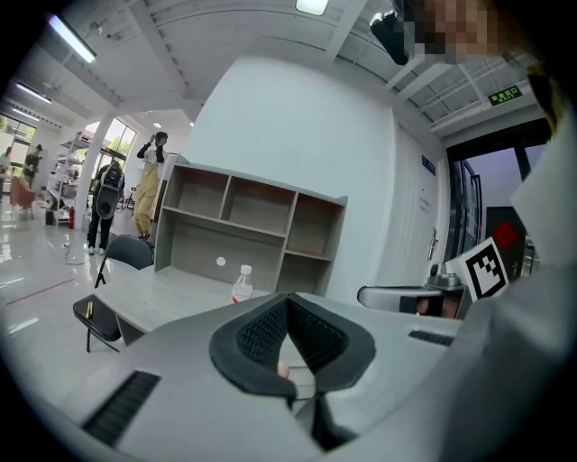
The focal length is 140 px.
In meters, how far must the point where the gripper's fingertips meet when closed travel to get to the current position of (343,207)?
0.651

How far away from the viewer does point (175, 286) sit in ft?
1.662

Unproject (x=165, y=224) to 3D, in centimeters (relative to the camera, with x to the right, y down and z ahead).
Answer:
(-64.8, -2.8, 57.1)

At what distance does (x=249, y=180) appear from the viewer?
60.8 cm

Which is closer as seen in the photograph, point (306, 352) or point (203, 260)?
point (306, 352)

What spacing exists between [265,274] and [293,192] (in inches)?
18.82

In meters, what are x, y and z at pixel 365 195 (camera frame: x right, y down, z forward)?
(0.522, -0.233, 0.842)

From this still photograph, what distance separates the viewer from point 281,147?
729mm

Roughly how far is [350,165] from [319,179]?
0.256 meters

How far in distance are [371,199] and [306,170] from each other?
500 millimetres

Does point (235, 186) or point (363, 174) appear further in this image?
point (363, 174)

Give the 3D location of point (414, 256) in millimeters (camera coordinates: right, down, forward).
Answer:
(1202, 261, 1022)

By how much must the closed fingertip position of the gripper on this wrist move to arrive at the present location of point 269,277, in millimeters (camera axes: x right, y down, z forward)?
(-122, 224, 648)

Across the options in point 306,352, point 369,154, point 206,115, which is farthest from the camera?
point 369,154

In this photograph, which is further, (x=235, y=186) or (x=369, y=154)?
(x=369, y=154)

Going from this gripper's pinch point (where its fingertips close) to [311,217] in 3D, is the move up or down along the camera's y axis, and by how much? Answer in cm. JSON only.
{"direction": "up", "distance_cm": 12.0}

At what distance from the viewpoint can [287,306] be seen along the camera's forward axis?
0.099 metres

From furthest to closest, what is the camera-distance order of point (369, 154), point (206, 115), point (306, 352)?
point (369, 154)
point (206, 115)
point (306, 352)

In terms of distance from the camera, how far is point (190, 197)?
2.170ft

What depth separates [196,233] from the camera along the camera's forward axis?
67.4 cm

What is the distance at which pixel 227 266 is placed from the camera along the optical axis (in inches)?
28.11

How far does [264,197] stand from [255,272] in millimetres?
429

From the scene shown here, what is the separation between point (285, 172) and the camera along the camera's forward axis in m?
0.741

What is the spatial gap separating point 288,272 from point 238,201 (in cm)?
47.9

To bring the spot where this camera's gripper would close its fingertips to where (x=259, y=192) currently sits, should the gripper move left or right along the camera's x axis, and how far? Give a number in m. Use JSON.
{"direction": "left", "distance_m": 0.169}

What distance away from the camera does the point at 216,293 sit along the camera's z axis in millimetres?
581

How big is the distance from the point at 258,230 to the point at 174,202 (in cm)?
51.3
